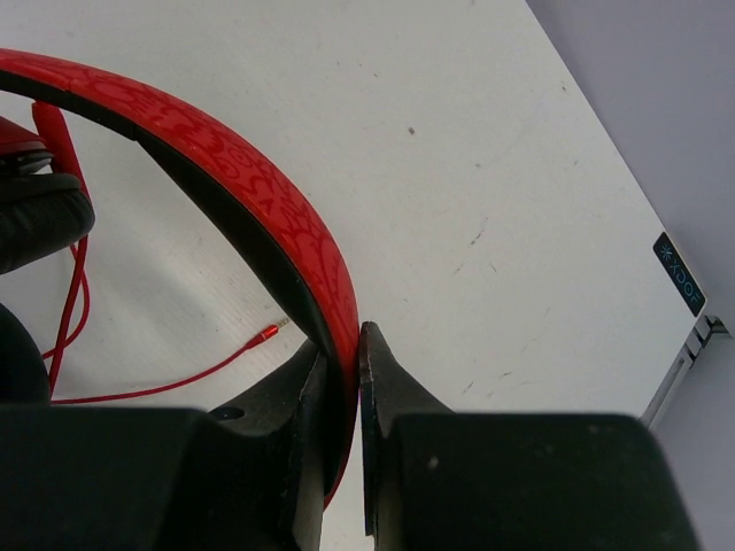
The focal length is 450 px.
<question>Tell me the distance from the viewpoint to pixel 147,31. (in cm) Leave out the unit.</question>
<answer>31.1</answer>
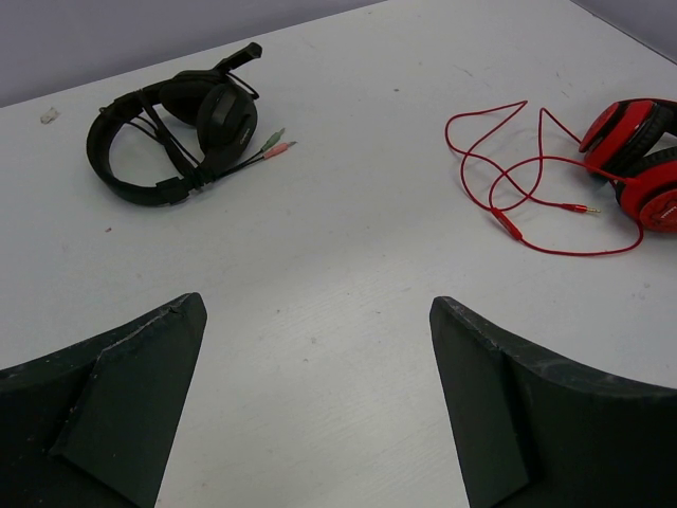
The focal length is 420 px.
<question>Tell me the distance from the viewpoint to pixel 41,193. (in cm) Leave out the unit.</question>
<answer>48.2</answer>
